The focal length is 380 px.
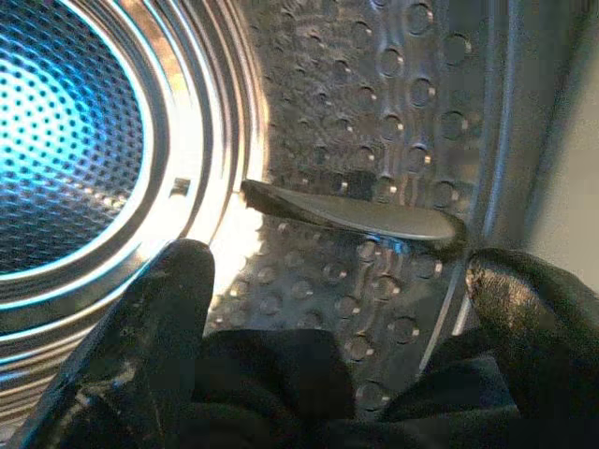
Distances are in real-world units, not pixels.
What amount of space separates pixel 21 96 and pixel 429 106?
0.440 meters

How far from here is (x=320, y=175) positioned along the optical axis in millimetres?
443

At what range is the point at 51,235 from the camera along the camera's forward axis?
0.460 m

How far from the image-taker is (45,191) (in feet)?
1.488

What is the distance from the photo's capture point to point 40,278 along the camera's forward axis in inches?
17.69

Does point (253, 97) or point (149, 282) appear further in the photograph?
point (253, 97)

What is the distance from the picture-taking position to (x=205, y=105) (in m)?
0.503

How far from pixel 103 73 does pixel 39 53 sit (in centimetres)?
6.4

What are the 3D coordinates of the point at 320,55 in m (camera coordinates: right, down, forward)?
(0.019, -0.180, 0.408)

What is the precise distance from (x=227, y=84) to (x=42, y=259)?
31.4 cm

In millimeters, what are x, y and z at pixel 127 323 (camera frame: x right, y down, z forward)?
(-29, 16, 63)

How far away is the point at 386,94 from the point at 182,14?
27.6 centimetres

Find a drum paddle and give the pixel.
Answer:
(357,214)

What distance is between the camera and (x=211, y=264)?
9.7cm

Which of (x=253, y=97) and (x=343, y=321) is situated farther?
(x=253, y=97)

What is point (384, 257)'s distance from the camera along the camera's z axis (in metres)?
0.335

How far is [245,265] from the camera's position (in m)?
0.458
